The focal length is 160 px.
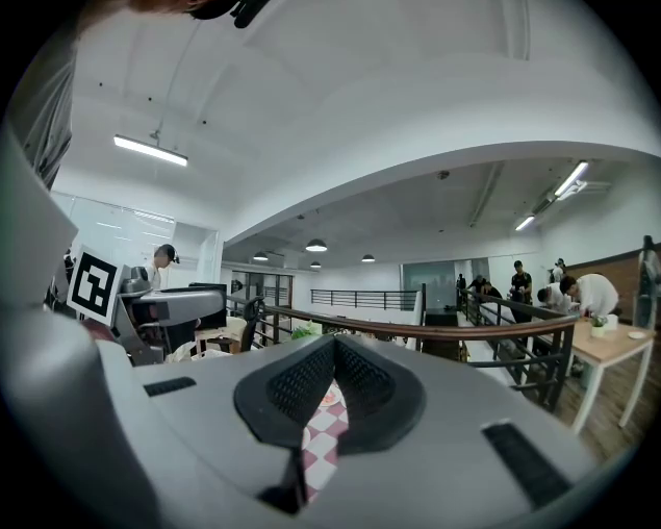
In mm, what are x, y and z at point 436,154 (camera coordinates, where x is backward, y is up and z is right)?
(-844, 778, 751)

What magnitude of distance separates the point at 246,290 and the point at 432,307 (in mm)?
8430

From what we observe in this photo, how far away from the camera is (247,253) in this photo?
19.346 ft

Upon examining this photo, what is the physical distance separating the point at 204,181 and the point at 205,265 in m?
1.828

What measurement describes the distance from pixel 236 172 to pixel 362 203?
324.7cm

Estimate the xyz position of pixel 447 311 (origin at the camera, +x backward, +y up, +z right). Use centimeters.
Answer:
(-559.0, -203.0, 488.7)

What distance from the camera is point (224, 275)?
221.88 inches

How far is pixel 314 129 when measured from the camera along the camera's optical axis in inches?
67.18

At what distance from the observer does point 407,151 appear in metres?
0.978

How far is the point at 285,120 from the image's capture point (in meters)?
1.914

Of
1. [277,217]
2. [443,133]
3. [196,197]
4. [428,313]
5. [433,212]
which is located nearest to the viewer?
[443,133]

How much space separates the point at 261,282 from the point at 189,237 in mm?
4876

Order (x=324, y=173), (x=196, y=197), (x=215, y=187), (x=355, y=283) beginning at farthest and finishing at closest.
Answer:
1. (x=355, y=283)
2. (x=215, y=187)
3. (x=196, y=197)
4. (x=324, y=173)

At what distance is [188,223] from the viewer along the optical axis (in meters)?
2.455

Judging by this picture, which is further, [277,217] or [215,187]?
[215,187]

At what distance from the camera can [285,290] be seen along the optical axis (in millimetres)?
7987

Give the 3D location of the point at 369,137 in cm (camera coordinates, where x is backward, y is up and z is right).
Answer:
(-120.6, 118.2, 35.5)

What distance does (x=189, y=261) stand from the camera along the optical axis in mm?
2887

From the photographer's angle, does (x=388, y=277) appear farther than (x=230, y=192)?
Yes

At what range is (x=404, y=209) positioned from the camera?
14.128ft

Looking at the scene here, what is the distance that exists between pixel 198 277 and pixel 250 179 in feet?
8.301

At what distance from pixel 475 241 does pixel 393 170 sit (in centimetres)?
638.2

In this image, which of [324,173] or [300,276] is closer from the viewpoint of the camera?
[324,173]
